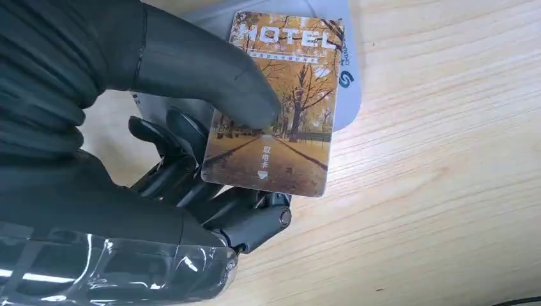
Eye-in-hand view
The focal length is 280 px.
(1) How far back from the lens is the rounded grey sensor at <350, 96> in millimetres?
Solution: Maybe 162 millimeters.
(2) What is the depth value of the surface at <314, 279> in millimetres?
Solution: The camera is 250 millimeters from the surface at <314, 279>.
(3) Is the surface at <398, 237> farther from the camera than the surface at <513, 282>?
Solution: no
(4) how far away is the surface at <508, 179> from the camera in this shot
Answer in millimetres.
Solution: I'd estimate 229 millimeters.
(5) the depth at the surface at <487, 128> in millimetres?
Solution: Depth: 205 millimeters.
(6) Is the surface at <504, 46> at less than 300 millimeters from the camera?
Solution: yes
(7) From this vantage point, how far off is the surface at <411, 191> in millimetres?
Solution: That's 222 millimeters.
